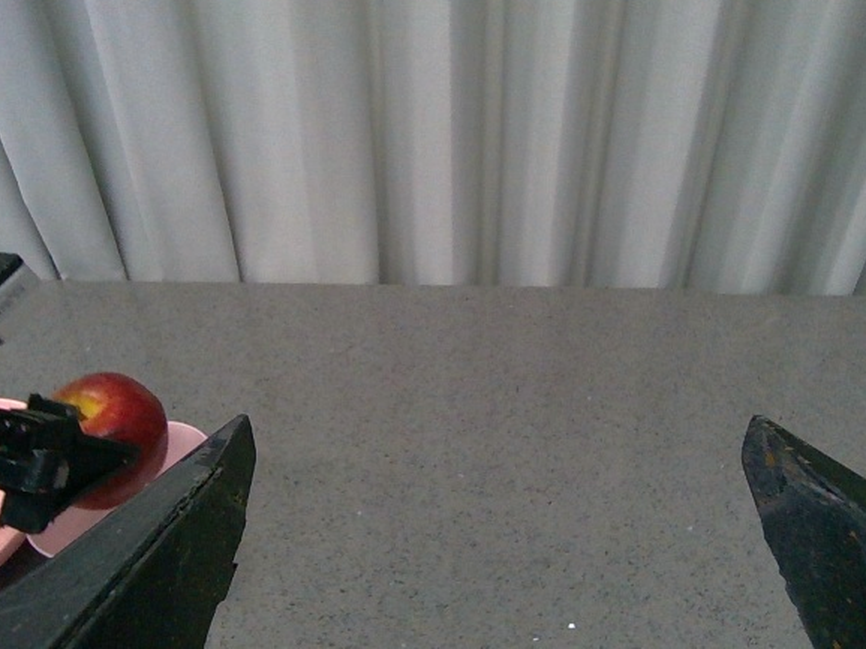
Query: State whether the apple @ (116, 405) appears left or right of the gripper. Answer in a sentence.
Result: Compared with the jaws, the apple @ (116, 405) is off to the left.
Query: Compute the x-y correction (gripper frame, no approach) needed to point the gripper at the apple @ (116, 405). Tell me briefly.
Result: Move the gripper 20.7 cm left and 17.1 cm down.
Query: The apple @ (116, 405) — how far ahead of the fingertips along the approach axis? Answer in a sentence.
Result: The along-axis distance from the fingertips to the apple @ (116, 405) works out to 20.5 cm.
